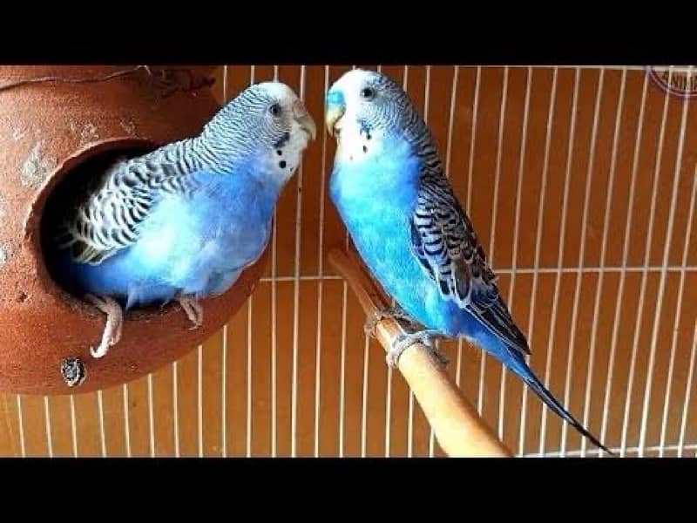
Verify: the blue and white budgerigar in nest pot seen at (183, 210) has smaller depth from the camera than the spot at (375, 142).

yes

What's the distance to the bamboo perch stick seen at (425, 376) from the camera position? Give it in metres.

Roughly 0.481 metres from the viewpoint.

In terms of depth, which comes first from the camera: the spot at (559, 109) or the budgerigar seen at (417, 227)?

The budgerigar seen at (417, 227), I think.

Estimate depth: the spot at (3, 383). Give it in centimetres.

47.6 centimetres, roughly.

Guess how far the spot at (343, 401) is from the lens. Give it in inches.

Estimated at 27.0 inches.

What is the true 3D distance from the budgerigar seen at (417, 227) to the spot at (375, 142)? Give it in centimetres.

4.1 centimetres or so.

